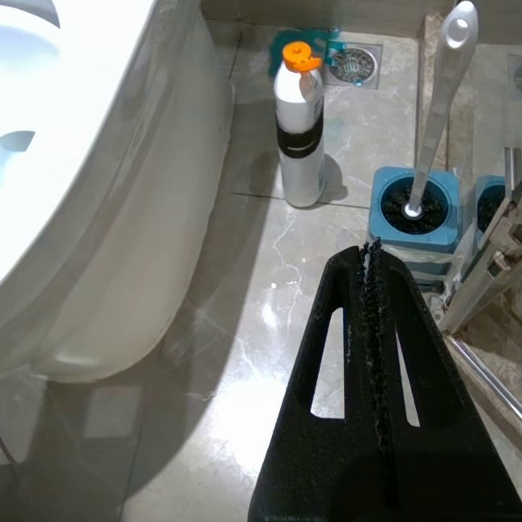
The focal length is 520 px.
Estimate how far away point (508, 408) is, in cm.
63.4
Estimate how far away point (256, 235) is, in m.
0.782
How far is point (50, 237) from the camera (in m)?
0.358
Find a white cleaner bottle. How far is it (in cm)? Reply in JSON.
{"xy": [297, 82], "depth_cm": 59.8}
